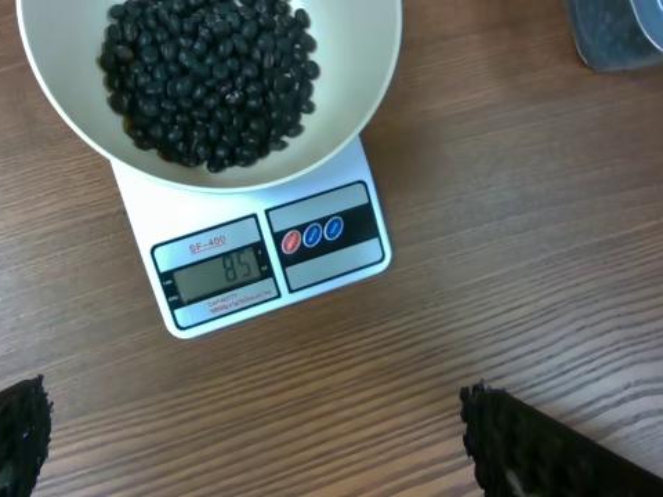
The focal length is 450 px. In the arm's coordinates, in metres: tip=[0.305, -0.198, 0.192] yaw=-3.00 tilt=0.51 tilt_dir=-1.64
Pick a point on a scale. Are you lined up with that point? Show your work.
Scale: pixel (339, 269)
Where the gripper would land: (232, 314)
Gap right in the image ≈ 0.068 m
Gap up in the image ≈ 0.029 m
Image right, in the arm's axes = (cos(yaw), sin(yaw)) = (cos(-3.00), sin(-3.00)) = (-0.990, -0.141)
Image up, in the arm's axes = (-sin(yaw), cos(yaw)) = (0.141, -0.990)
Move = gap right × image right + gap up × image up = 0.068 × (-0.990, -0.141) + 0.029 × (0.141, -0.990) = (-0.063, -0.038) m
Target = tip + move = (0.305, -0.198) + (-0.063, -0.038) = (0.242, -0.236) m
Length of the move = √((-0.063)² + (-0.038)²) = 0.074 m
Lined up (within 0.02 m)? 0.074 ≥ 0.02, so no
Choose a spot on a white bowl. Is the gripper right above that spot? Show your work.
White bowl: pixel (370, 83)
Where the gripper would land: (232, 314)
Gap right in the image ≈ 0.061 m
Gap up in the image ≈ 0.119 m
Image right, in the arm's axes = (cos(yaw), sin(yaw)) = (cos(-3.00), sin(-3.00)) = (-0.990, -0.141)
Image up, in the arm's axes = (-sin(yaw), cos(yaw)) = (0.141, -0.990)
Move = gap right × image right + gap up × image up = 0.061 × (-0.990, -0.141) + 0.119 × (0.141, -0.990) = (-0.044, -0.126) m
Target = tip + move = (0.305, -0.198) + (-0.044, -0.126) = (0.261, -0.324) m
Length of the move = √((-0.044)² + (-0.126)²) = 0.133 m
Lined up (within 0.02 m)? 0.133 ≥ 0.02, so no
